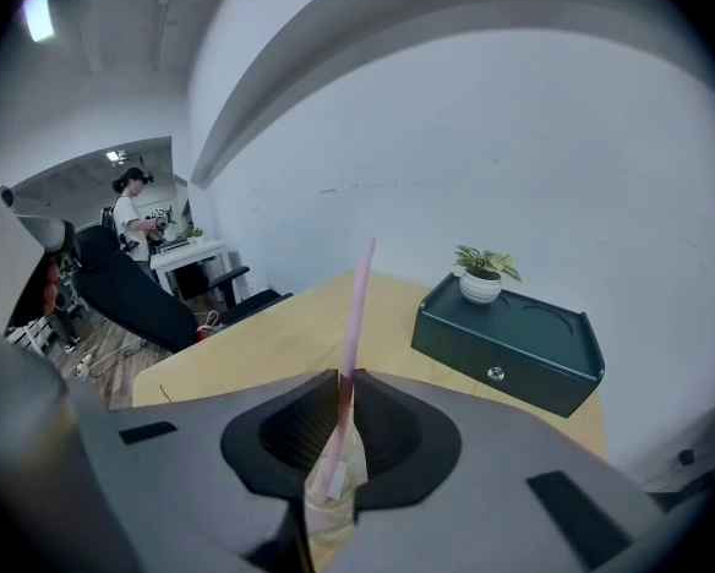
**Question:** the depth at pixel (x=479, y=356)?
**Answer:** Looks like 20.3 cm.

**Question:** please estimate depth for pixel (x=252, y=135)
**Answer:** Roughly 69.5 cm.

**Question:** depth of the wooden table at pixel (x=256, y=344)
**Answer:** Somewhere near 29.8 cm.

